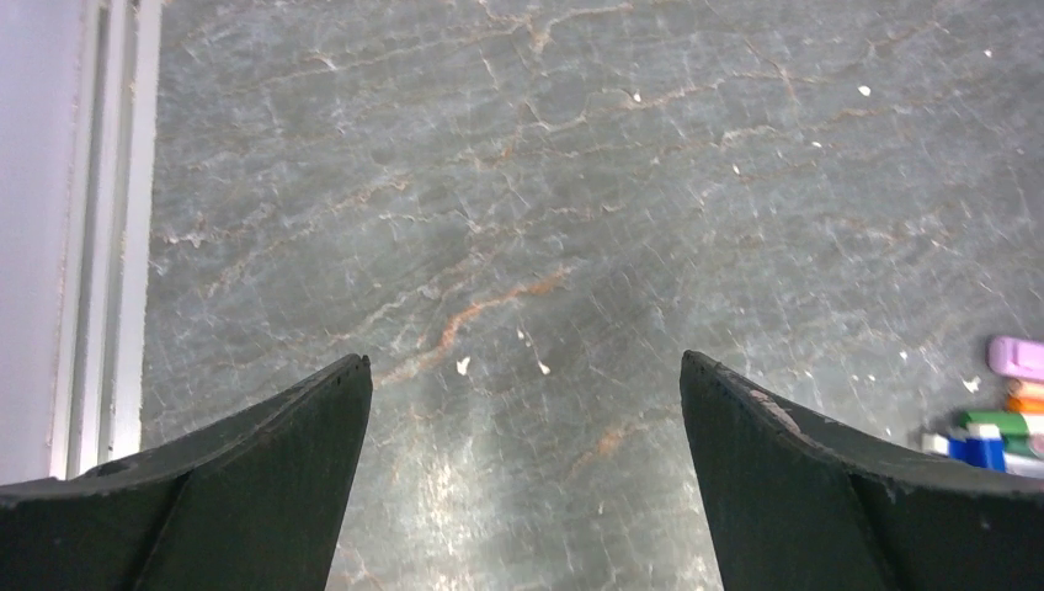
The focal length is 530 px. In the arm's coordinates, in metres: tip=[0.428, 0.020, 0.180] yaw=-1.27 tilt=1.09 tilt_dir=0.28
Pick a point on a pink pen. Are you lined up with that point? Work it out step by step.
Pink pen: at (1016, 356)
Where the gripper would land if it went straight down: (517, 387)
Gap right in the picture ~ 0.298 m
Gap up in the picture ~ 0.014 m
Picture right, in the arm's axes = (cos(yaw), sin(yaw)) = (cos(-1.27), sin(-1.27)) = (0.296, -0.955)
Picture up, in the arm's axes = (-sin(yaw), cos(yaw)) = (0.955, 0.296)
Move = gap right * picture right + gap up * picture up = 0.298 * (0.296, -0.955) + 0.014 * (0.955, 0.296) = (0.102, -0.280) m
Target = tip + move = (0.428, 0.020) + (0.102, -0.280) = (0.530, -0.260) m
Length of the move = sqrt(0.102**2 + (-0.280)**2) = 0.298 m
Lined up (within 0.02 m)? 0.298 >= 0.02, so no
